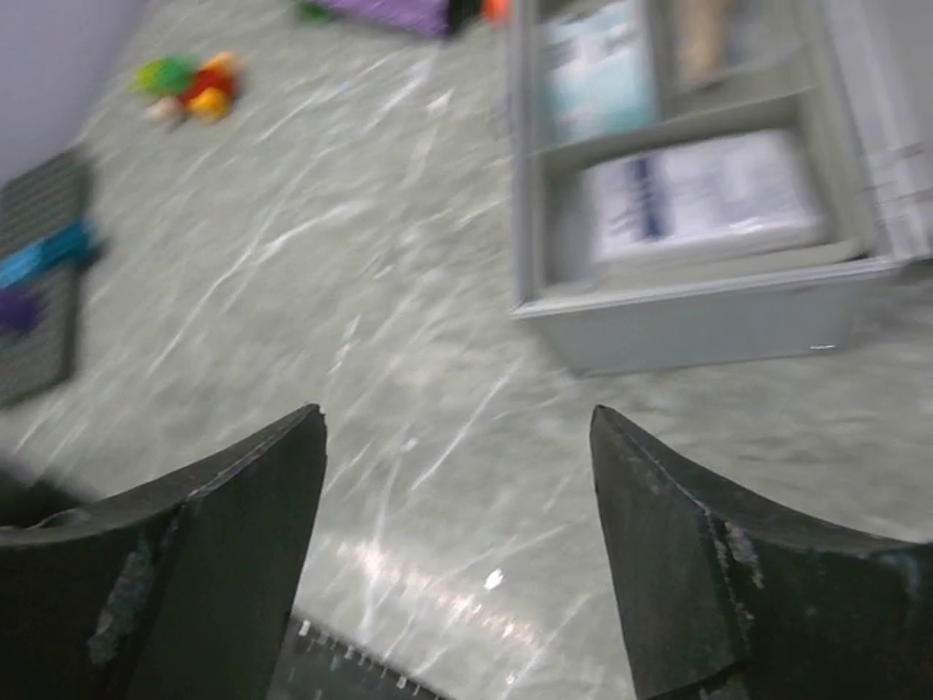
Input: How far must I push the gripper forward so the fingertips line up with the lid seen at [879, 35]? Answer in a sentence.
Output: Counting only the direction the gripper points, the lid seen at [879, 35] is ahead of the jaw tips by 0.176 meters.
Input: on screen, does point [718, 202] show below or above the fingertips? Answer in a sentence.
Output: Point [718, 202] appears above the fingertips in the frame.
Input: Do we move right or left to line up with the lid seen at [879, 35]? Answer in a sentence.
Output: Horizontally, the lid seen at [879, 35] is offset from the gripper to the right.
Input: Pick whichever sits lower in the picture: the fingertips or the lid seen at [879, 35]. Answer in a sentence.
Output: In the picture, the fingertips appear lower than the lid seen at [879, 35].
